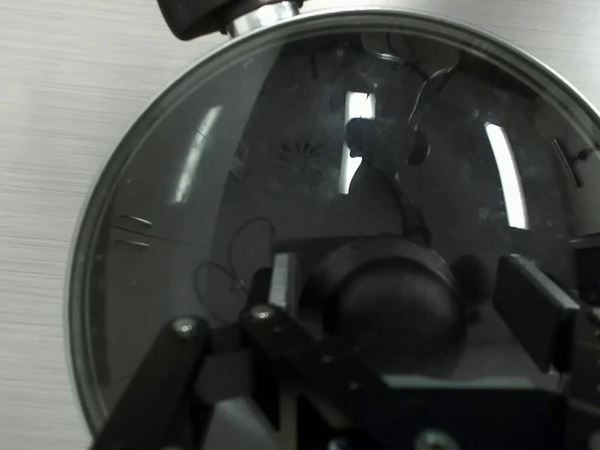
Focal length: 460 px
| farthest of the spot at pixel column 350, row 382 and the spot at pixel column 137, row 315 | The spot at pixel column 137, row 315 |
| the spot at pixel column 337, row 42 camera depth | 7.9 inches |
| nearer item, the spot at pixel column 262, row 222 vs the spot at pixel column 414, row 300 | The spot at pixel column 414, row 300 |
| viewer distance to the spot at pixel column 473, row 212 | 7.8 inches |
| the spot at pixel column 78, row 310 range from camera | 7.6 inches |
| the spot at pixel column 137, row 315 distance from the spot at pixel column 262, row 222 | 2.7 inches |
